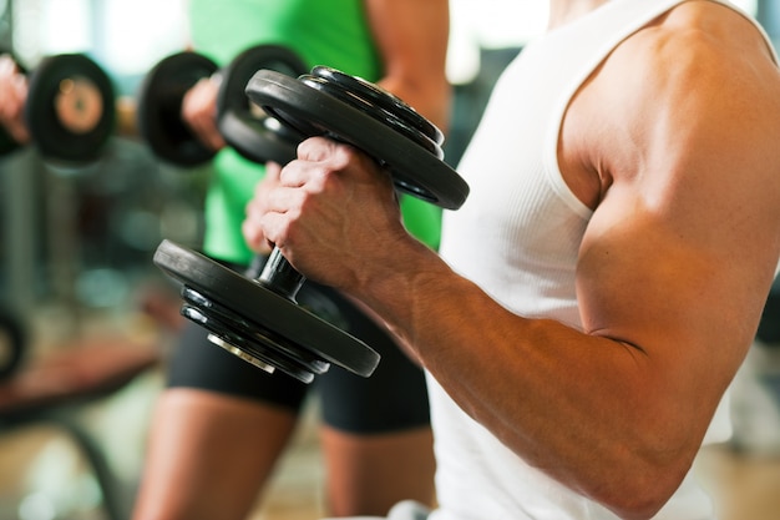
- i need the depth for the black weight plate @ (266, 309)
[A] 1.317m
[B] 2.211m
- [A]
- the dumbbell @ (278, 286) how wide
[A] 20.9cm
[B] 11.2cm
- [A]
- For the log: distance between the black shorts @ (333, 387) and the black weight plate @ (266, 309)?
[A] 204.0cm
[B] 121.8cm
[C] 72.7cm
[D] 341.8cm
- [C]
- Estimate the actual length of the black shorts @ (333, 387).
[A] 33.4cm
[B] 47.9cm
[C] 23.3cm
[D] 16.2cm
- [A]
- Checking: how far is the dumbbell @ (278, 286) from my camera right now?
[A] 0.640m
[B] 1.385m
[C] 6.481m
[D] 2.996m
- [B]
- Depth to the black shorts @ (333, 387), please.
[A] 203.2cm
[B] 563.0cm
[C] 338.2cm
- [A]
